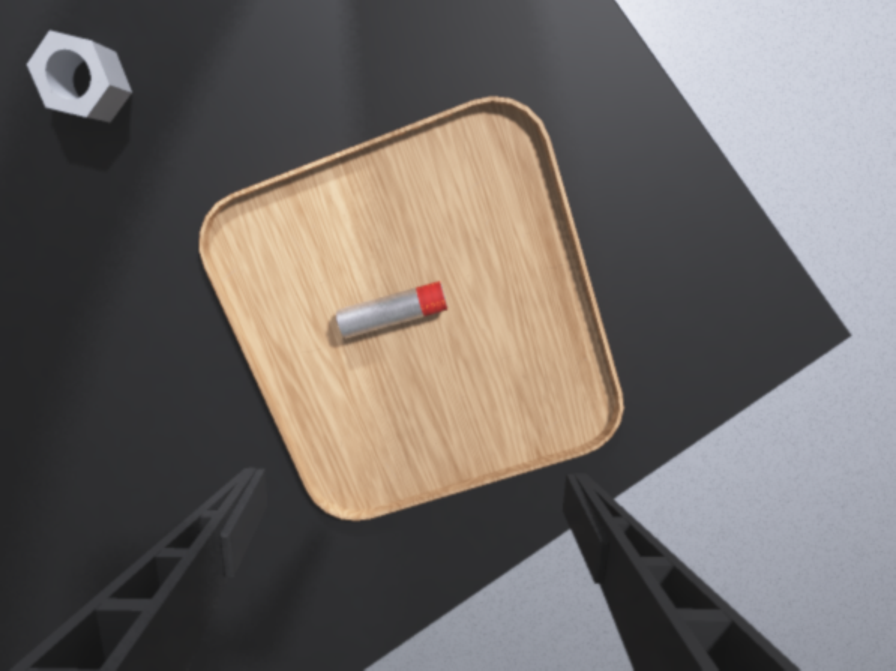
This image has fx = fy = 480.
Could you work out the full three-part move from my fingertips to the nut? left 7.8 inches / up 5.5 inches / forward 7.1 inches
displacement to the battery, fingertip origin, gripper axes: left 0.6 inches / up 0.3 inches / forward 6.4 inches
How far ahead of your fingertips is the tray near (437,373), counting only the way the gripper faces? 7.1 inches
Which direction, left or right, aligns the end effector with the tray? right
